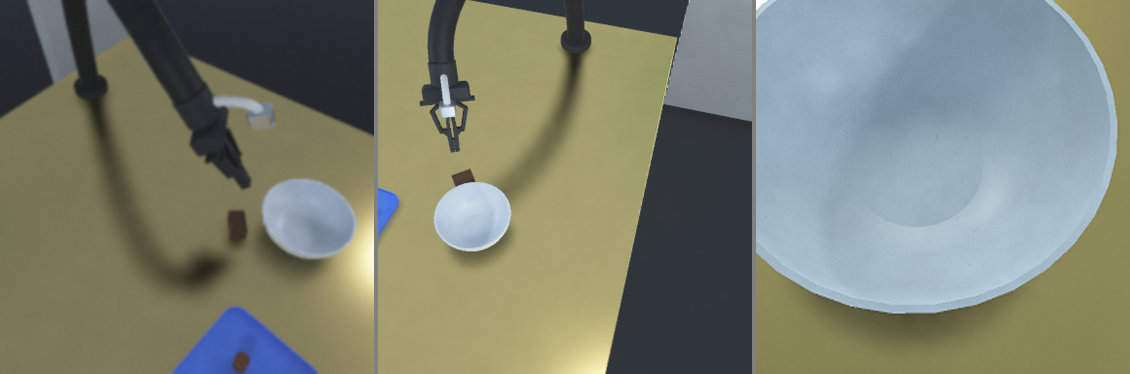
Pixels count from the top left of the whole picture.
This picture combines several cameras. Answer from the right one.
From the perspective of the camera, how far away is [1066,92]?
26.7 centimetres

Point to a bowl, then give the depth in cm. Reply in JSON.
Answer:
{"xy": [910, 131], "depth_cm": 29.6}

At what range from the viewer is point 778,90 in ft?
0.882

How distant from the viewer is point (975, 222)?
0.907 ft

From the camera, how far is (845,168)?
28.6 cm

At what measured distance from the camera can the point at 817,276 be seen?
0.223 metres
